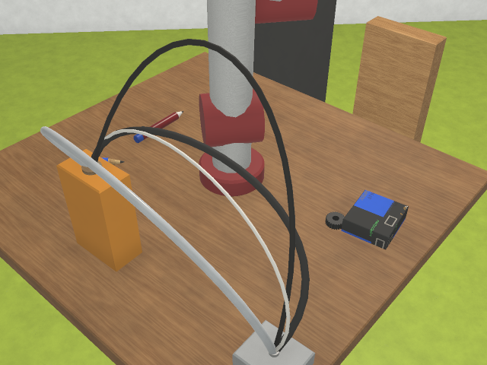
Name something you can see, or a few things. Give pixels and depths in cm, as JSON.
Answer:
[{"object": "gear", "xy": [334, 220], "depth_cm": 87.4}, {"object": "marker", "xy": [160, 124], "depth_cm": 107.9}]

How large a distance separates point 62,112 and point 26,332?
4.509 feet

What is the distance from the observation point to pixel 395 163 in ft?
3.31

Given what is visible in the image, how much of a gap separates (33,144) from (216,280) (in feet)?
2.00

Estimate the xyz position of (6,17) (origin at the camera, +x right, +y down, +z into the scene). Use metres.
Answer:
(-1.523, -1.059, 3.550)

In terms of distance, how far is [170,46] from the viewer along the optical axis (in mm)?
575

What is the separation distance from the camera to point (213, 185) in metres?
0.93

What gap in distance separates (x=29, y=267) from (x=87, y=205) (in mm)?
152

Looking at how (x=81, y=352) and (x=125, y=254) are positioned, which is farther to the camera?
(x=81, y=352)

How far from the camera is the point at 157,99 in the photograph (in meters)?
1.18

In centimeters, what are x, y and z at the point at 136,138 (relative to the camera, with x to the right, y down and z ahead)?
(-20.3, -8.3, 104.7)

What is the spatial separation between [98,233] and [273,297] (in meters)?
0.26

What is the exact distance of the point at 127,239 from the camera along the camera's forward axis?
0.79 m

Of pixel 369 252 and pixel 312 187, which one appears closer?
pixel 369 252

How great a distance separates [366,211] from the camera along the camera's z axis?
0.87 metres

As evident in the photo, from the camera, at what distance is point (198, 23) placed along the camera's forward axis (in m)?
3.67

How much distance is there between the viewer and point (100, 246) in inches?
31.31

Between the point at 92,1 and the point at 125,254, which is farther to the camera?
the point at 92,1
